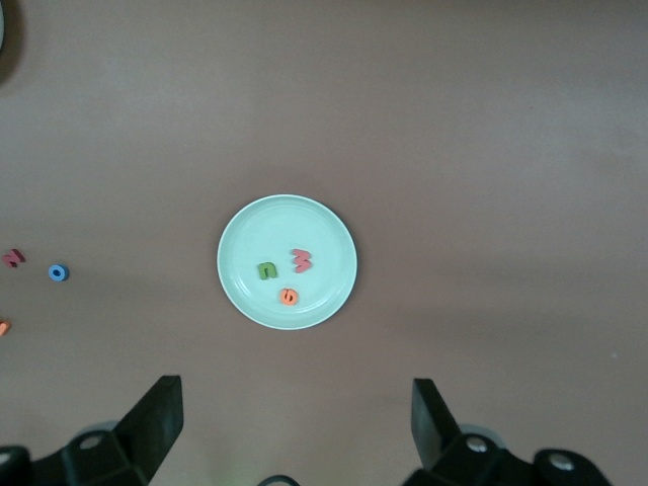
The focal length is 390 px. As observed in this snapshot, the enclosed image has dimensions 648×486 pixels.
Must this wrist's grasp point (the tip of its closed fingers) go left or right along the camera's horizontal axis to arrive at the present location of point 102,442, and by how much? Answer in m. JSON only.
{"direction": "left", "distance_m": 0.051}

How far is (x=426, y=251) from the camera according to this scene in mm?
567

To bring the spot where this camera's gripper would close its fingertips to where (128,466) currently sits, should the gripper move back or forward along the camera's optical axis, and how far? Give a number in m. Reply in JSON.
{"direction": "back", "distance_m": 0.061}

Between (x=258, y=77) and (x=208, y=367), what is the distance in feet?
1.442

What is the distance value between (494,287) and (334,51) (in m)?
0.401

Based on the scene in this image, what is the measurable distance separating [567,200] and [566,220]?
0.090 feet

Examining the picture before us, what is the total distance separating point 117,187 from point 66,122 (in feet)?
0.371

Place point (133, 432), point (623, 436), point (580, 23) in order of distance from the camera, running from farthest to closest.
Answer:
point (623, 436), point (580, 23), point (133, 432)

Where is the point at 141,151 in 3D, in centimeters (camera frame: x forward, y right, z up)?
(55.3, -26.3, 13.2)

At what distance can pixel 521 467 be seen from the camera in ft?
0.335

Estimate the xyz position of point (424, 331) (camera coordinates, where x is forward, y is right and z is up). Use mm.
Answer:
(591, 148, -132)

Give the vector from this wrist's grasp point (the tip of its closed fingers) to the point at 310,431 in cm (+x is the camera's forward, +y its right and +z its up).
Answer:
(47.0, -1.6, -24.4)

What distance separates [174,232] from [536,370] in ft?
1.919

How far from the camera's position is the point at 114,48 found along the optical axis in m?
0.526

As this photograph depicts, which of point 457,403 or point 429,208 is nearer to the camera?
point 429,208

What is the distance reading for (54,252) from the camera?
1.927 ft

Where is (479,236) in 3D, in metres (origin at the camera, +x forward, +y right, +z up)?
(0.560, 0.219, 0.012)

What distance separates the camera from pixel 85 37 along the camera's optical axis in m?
0.525

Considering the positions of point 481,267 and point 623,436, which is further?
point 623,436

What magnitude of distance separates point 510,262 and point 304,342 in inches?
12.92

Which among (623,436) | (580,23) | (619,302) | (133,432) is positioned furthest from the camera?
(623,436)

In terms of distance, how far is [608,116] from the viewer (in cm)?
52.2

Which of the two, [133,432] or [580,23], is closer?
[133,432]

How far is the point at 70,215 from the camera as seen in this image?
1.887 ft

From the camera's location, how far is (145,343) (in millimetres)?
613

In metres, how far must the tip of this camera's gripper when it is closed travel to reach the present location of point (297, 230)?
0.407

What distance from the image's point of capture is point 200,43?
521 mm
